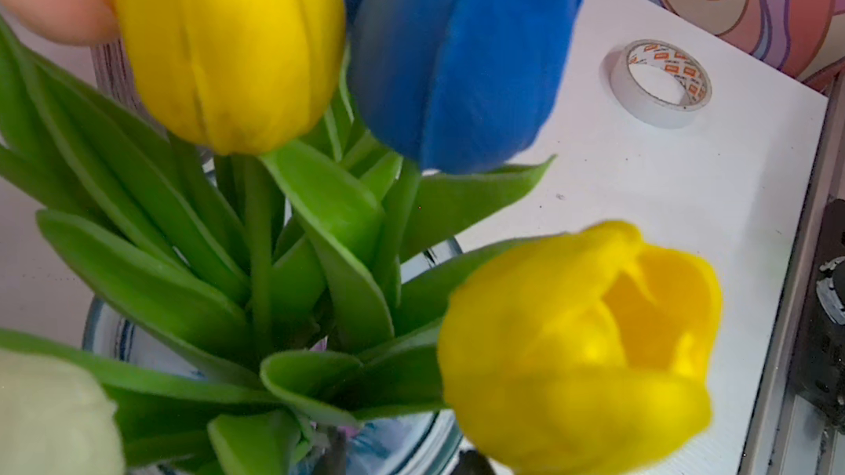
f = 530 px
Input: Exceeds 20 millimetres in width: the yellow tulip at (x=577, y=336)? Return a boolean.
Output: true
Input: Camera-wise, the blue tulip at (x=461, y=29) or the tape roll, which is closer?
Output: the blue tulip
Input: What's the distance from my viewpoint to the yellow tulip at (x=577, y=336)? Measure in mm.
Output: 61 millimetres
